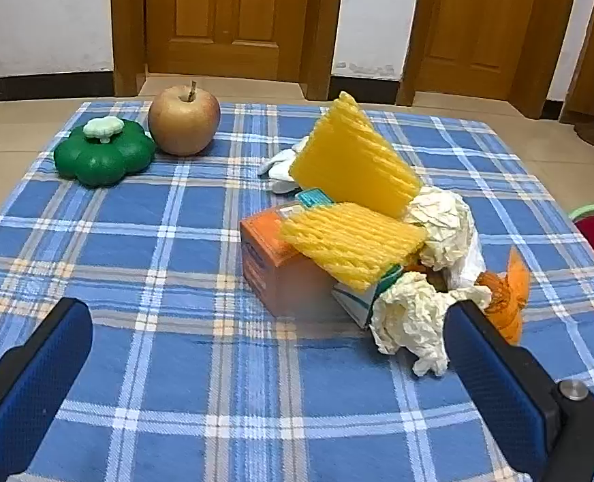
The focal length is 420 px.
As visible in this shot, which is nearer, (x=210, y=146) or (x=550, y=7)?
(x=210, y=146)

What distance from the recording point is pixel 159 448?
0.18 meters

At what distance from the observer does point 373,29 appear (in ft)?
5.46

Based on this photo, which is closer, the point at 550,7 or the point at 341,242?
the point at 341,242

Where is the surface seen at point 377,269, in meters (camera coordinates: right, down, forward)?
(0.039, 0.014, 0.201)

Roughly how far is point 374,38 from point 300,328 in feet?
5.77

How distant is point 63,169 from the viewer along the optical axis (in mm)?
326

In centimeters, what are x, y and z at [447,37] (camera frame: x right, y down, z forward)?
(81.7, -104.5, 192.9)

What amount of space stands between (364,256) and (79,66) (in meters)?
1.85

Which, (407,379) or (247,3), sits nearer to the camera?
(407,379)

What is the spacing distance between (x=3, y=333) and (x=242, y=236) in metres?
0.17

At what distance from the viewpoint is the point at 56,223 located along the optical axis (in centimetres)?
29.0

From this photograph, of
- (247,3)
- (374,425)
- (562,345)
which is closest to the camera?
(374,425)

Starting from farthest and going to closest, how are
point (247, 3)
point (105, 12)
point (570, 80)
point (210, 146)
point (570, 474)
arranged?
point (570, 80)
point (247, 3)
point (105, 12)
point (210, 146)
point (570, 474)

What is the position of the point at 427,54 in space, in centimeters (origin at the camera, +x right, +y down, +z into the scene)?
(70.9, -96.3, 198.9)

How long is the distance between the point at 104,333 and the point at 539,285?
32.0 cm

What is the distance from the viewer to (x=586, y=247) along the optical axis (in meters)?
0.34

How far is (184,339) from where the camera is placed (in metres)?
0.24

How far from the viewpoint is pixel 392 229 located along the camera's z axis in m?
0.24

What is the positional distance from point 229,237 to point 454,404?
0.19 meters

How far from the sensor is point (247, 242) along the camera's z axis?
251 mm

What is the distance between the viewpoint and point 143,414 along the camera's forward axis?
0.640ft

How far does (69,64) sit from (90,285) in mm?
1756
